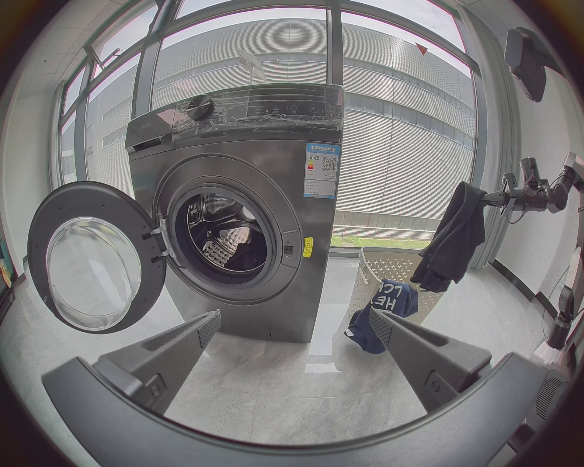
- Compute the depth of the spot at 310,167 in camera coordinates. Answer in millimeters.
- 300 mm
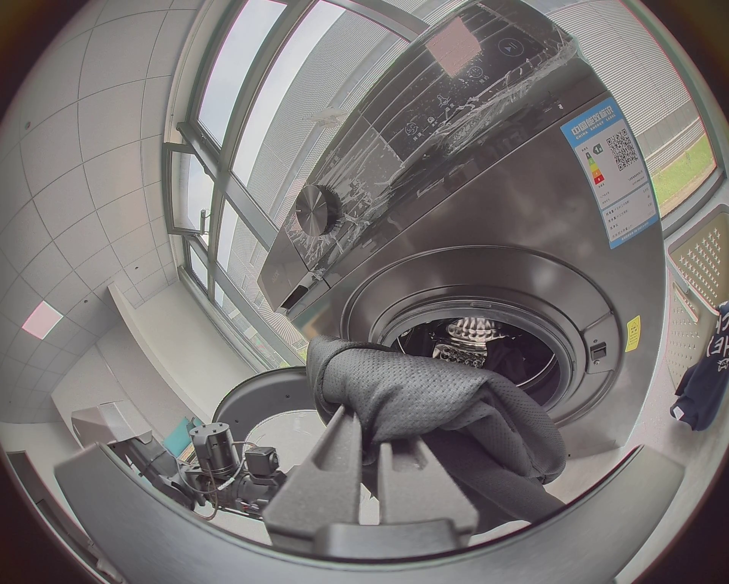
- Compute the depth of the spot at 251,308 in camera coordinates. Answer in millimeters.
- 2444 mm
